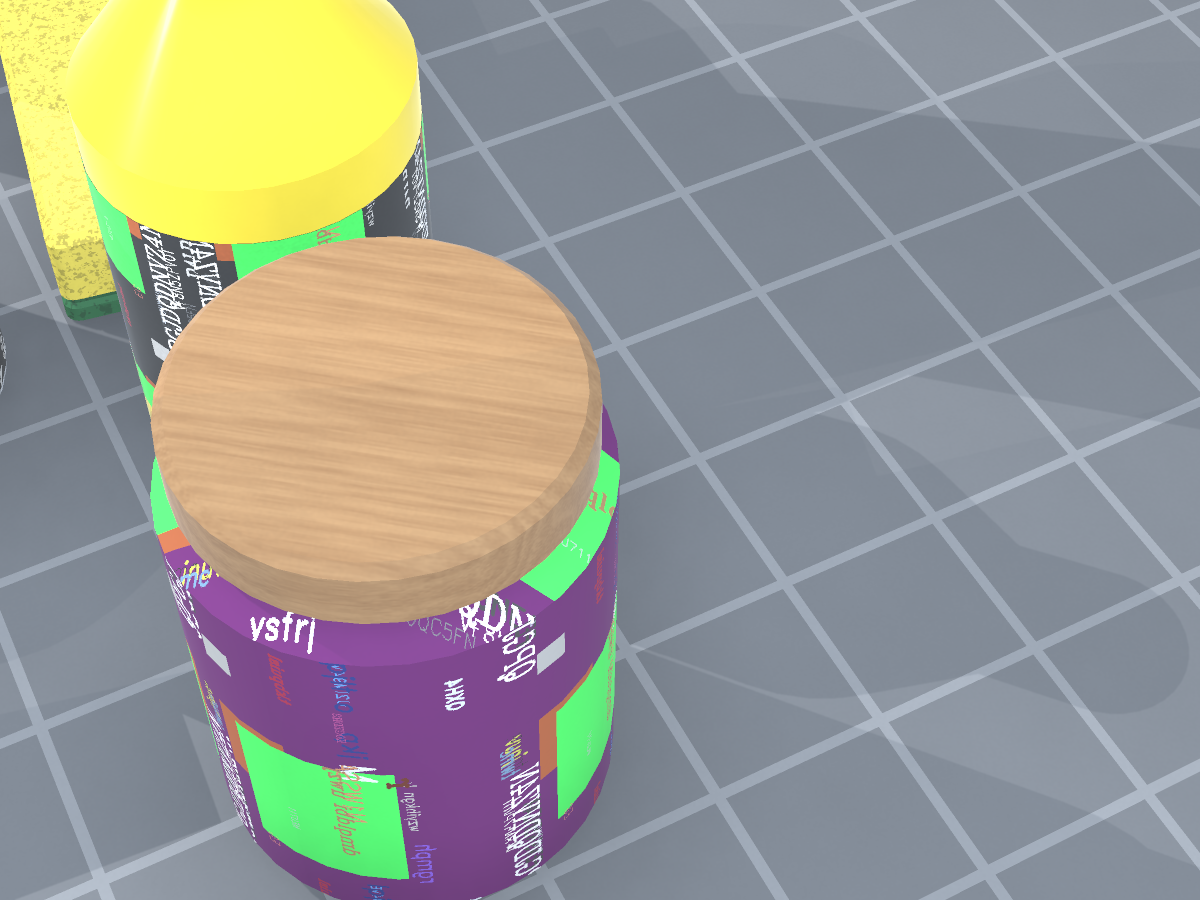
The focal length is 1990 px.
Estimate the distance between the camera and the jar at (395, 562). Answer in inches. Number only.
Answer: 11.3
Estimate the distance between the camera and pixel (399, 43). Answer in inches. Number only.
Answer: 14.8
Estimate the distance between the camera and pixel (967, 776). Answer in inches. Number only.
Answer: 15.4
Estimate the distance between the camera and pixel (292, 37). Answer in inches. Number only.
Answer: 13.9
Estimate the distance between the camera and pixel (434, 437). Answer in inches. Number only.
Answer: 11.9
